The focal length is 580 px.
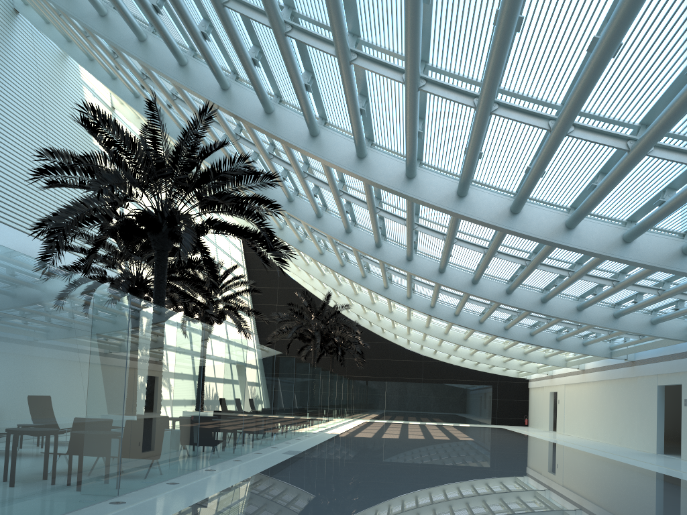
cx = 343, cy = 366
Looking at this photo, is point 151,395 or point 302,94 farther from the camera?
point 302,94

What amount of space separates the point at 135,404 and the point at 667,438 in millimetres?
27529

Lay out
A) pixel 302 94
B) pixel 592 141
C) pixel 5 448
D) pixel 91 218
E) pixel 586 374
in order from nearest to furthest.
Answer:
pixel 5 448 < pixel 592 141 < pixel 302 94 < pixel 91 218 < pixel 586 374

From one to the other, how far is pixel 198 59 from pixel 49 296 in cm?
707

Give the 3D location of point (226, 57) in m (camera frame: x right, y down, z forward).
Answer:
(-2.07, -5.46, 10.33)

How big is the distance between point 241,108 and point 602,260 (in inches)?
287

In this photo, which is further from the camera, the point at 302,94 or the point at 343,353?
the point at 343,353

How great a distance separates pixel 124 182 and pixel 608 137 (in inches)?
287

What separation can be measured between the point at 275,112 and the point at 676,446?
21.7 metres

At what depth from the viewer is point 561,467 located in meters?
14.2

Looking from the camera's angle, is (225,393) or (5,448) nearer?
(5,448)

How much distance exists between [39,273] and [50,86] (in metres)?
17.4

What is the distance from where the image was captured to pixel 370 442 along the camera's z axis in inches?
777

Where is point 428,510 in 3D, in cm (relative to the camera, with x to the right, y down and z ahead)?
(113, 192, 778)

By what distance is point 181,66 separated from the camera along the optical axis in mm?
10875

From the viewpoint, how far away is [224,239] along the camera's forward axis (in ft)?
124

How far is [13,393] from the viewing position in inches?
217

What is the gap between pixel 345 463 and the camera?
42.5 ft

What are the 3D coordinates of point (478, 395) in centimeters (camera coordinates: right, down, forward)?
(896, 198, 3897)

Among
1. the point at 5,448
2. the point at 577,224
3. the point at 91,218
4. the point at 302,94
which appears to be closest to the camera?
the point at 5,448

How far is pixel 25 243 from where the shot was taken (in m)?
16.5

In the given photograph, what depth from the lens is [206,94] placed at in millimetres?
10787

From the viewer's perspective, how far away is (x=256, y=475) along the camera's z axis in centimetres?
1051
